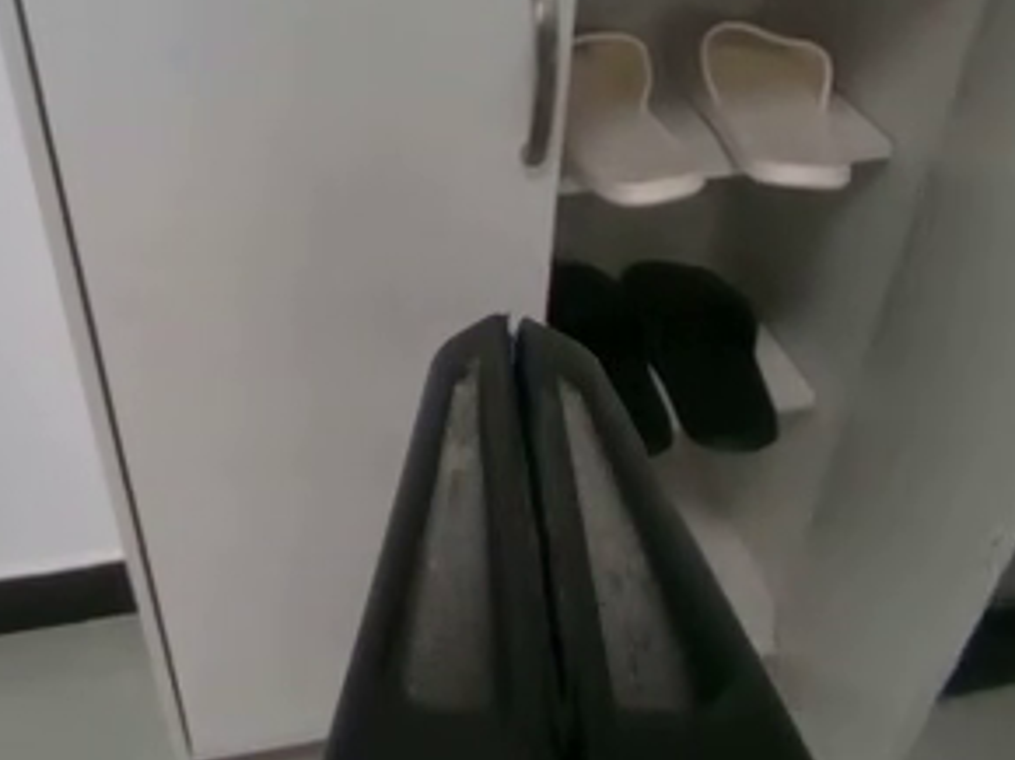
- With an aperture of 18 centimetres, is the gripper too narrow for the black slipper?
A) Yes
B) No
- B
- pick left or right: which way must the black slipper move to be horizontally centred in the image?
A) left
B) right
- A
